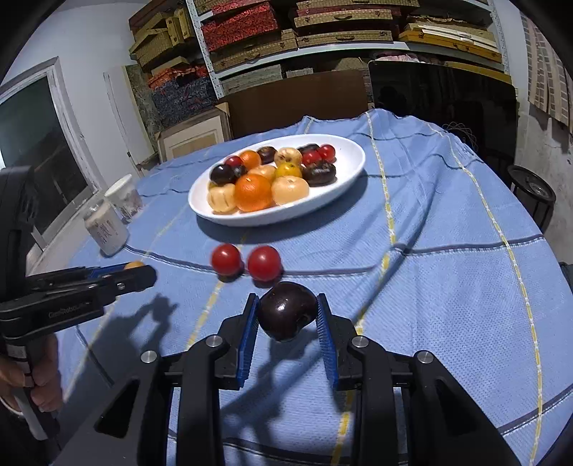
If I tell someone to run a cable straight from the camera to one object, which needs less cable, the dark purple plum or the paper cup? The dark purple plum
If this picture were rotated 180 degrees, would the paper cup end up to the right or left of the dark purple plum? Right
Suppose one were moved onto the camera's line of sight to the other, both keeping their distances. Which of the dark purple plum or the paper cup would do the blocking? The dark purple plum
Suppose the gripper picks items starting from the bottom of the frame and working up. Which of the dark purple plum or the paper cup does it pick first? The dark purple plum
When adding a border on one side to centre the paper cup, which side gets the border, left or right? Left
